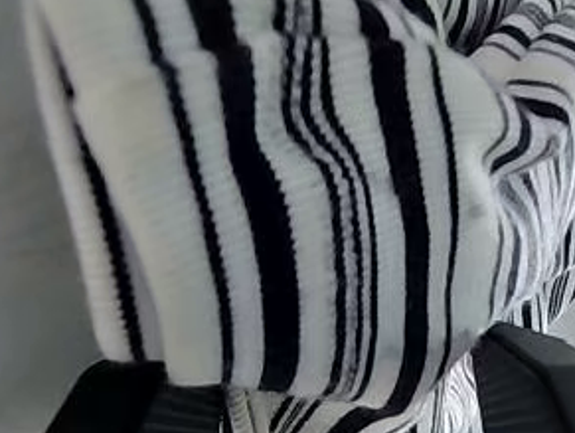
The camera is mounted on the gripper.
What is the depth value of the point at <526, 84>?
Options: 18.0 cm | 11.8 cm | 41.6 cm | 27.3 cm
11.8 cm
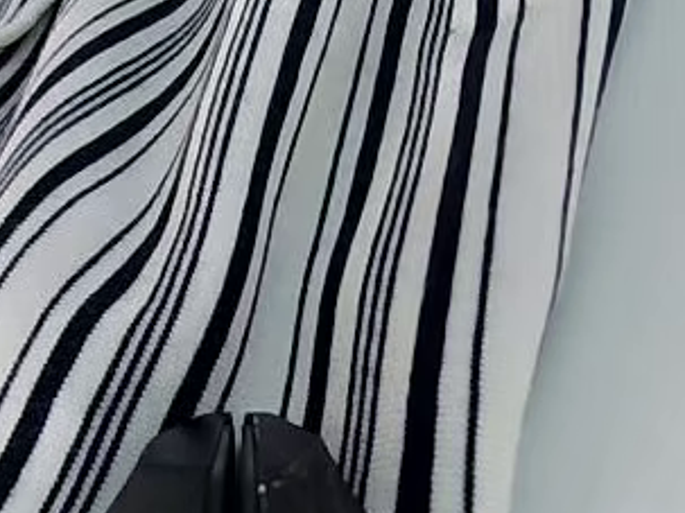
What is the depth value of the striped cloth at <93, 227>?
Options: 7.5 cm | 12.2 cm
12.2 cm
